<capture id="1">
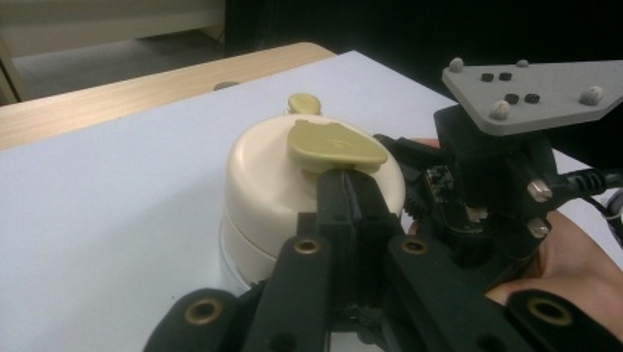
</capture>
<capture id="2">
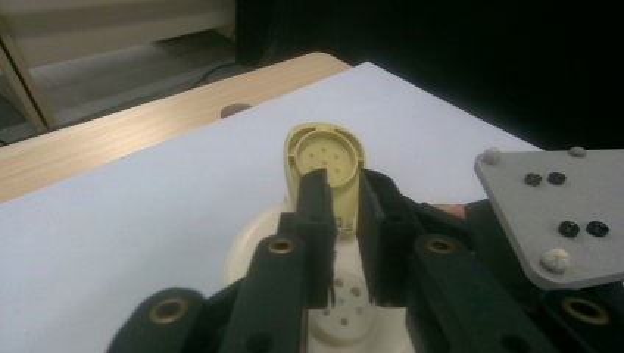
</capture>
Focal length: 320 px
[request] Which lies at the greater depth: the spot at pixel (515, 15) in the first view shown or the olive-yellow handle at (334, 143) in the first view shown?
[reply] The spot at pixel (515, 15) in the first view shown
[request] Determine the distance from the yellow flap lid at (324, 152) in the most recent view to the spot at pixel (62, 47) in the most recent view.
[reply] 146.0 centimetres
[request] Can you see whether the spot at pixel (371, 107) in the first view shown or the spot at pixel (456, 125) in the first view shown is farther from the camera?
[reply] The spot at pixel (371, 107) in the first view shown
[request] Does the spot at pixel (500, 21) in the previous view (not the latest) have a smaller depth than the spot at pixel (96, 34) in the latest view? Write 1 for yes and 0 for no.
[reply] 1
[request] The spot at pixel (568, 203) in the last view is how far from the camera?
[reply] 9.3 centimetres
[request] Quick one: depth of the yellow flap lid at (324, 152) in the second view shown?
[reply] 13.5 centimetres
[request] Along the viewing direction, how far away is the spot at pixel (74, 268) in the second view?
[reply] 21.7 centimetres
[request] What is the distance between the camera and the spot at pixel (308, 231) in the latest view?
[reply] 7.6 centimetres
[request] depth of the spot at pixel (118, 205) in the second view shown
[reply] 25.9 centimetres
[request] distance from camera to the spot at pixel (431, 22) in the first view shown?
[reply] 62.8 centimetres
